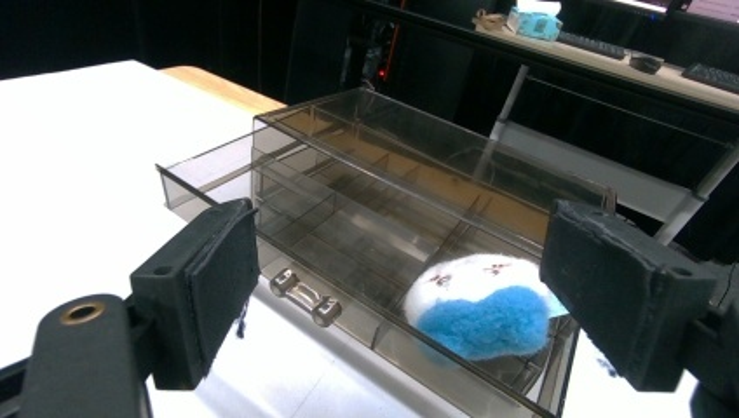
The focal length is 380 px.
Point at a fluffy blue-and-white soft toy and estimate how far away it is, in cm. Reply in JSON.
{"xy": [481, 303], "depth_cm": 15.2}
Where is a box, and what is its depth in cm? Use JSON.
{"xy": [340, 199], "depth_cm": 23.1}
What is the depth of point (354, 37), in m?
1.753
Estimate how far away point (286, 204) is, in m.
0.261
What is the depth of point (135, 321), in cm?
6.7
